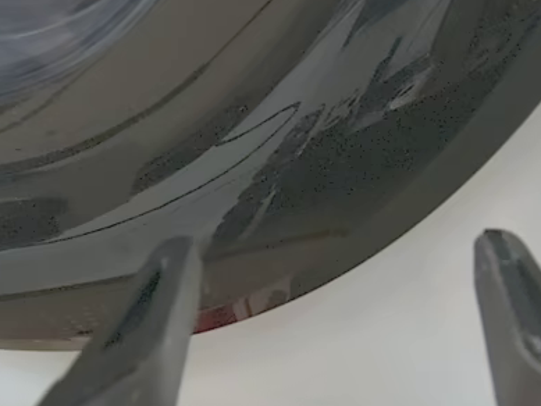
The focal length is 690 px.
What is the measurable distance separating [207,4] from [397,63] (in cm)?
6.4

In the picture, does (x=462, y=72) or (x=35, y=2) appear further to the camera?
(x=35, y=2)

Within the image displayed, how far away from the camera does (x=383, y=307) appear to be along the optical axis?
319 mm

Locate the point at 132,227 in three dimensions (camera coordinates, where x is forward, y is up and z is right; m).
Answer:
(0.264, -0.009, -0.052)

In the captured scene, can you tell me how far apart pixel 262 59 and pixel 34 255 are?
126 mm

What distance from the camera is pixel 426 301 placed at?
12.32 inches

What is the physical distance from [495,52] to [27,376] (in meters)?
0.316

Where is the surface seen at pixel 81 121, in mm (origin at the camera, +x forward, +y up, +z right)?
(254, 30, -69)

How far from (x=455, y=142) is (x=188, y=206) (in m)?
0.101

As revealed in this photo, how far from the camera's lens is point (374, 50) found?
8.08 inches

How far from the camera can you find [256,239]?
25.9 centimetres

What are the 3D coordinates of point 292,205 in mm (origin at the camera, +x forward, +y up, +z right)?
(247, 0, 8)

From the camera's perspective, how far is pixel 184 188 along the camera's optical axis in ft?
0.827

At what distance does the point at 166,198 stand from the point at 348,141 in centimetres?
7.4

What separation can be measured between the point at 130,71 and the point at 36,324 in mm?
117

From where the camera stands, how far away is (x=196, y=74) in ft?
0.758

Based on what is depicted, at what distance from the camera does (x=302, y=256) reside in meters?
0.260

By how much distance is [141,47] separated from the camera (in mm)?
236

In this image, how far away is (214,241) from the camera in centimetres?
26.1
